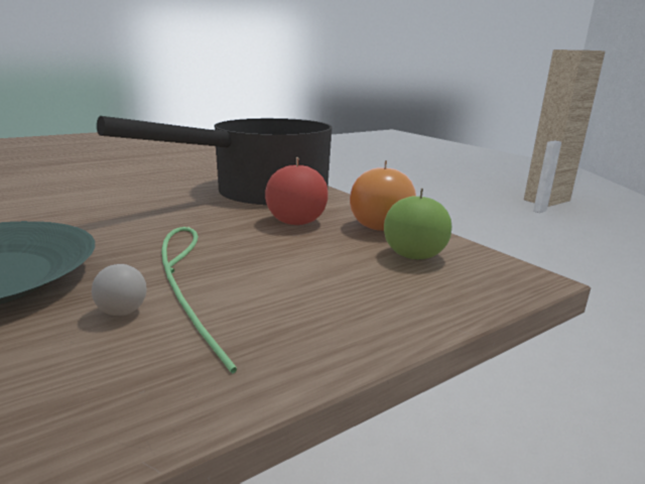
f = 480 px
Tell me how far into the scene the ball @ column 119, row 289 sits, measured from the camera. 0.350 meters
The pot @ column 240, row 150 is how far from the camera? 0.632 meters
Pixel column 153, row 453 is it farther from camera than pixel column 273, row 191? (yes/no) No
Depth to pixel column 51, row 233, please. 0.482 meters
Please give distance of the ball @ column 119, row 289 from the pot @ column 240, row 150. 0.325 meters
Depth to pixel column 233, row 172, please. 0.651 meters
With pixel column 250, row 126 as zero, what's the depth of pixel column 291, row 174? -0.215 meters
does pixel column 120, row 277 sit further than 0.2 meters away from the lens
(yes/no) Yes
